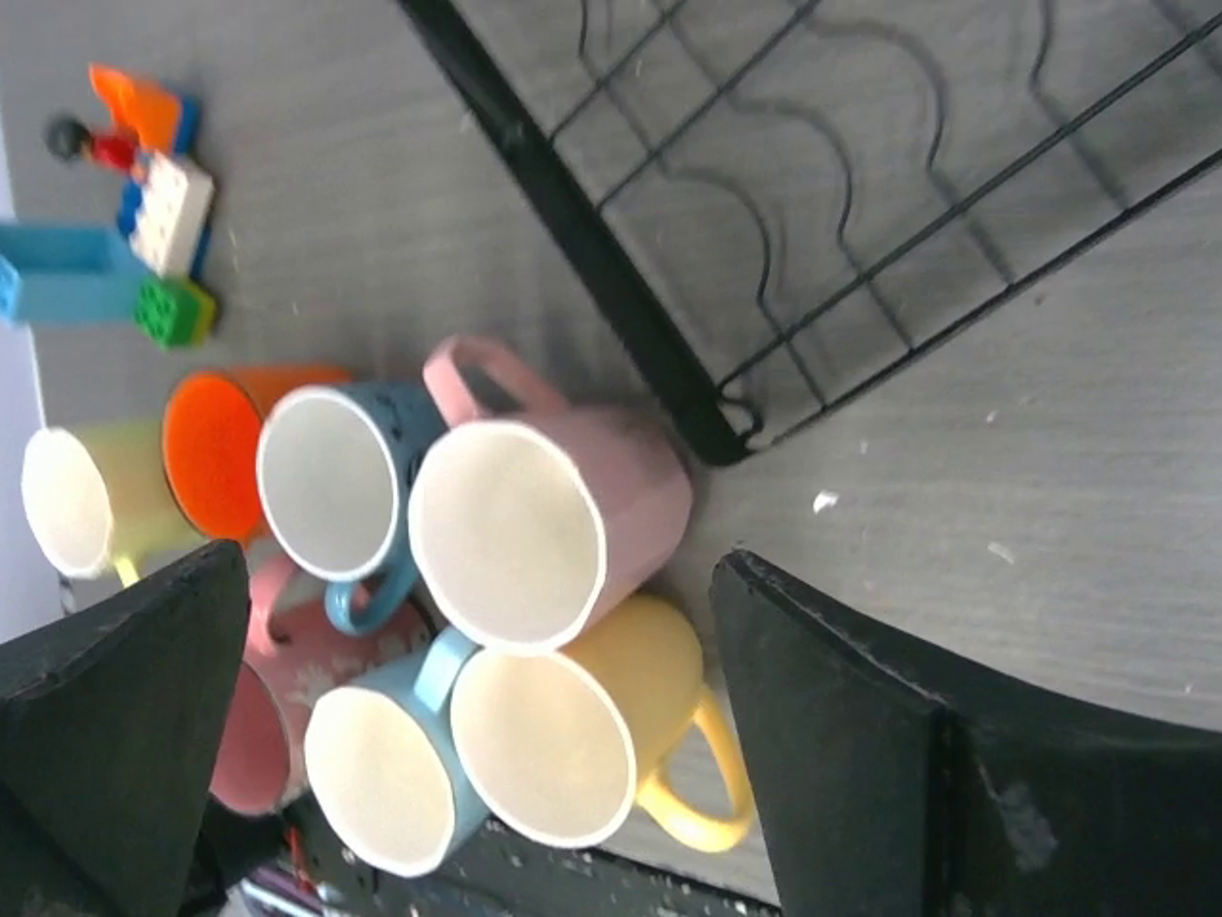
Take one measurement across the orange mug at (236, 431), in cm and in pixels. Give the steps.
True size ≈ 9.4 cm
Endpoints: (189, 518), (272, 365)
Apparent size = √((272 − 189)² + (518 − 365)²) = 174 px
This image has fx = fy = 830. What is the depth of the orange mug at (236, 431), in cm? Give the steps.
Distance from the camera = focal length × true size / apparent size = 830 × 9.4 / 174 = 44.8 cm
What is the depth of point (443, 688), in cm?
33.6
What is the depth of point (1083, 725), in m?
0.07
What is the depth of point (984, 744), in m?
0.07
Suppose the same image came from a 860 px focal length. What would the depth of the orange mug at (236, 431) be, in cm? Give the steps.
Distance from the camera = focal length × true size / apparent size = 860 × 9.4 / 174 = 46.5 cm
